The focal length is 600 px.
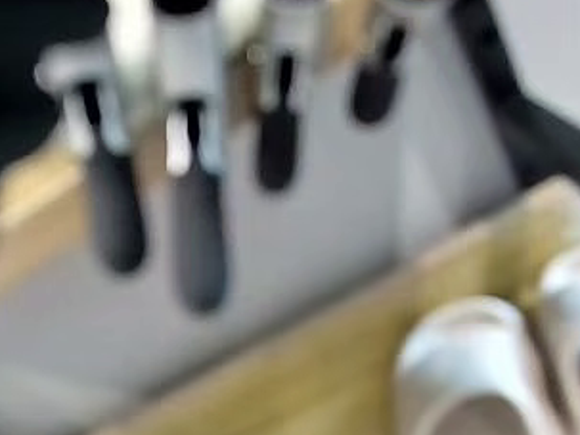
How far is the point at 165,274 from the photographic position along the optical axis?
0.51m

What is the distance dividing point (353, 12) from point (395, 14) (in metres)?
0.11

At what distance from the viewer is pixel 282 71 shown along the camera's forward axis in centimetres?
16.2

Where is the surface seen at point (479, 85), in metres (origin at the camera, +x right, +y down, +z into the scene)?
(0.129, -0.090, 0.425)

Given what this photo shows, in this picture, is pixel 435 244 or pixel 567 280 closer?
pixel 567 280

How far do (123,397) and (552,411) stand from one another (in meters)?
0.38

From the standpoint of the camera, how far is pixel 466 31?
39.7 cm

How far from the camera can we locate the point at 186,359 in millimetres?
549

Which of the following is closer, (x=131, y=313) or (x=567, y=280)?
(x=567, y=280)

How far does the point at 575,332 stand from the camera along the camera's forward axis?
36.8cm

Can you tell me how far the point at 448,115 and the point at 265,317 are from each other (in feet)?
0.75

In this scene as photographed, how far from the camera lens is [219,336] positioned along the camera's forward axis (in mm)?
539

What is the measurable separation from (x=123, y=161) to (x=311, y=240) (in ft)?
1.06

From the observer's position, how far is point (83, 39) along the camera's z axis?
7.1cm

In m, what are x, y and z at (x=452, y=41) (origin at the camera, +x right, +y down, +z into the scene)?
(0.111, -0.121, 0.427)

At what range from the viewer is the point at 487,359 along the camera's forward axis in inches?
14.94

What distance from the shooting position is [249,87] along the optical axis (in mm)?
244

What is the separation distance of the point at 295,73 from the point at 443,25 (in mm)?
298

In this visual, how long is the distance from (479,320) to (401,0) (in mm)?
356

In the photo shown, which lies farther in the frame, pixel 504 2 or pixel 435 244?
pixel 435 244

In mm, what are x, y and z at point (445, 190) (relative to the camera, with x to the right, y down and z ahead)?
(122, -21, 486)
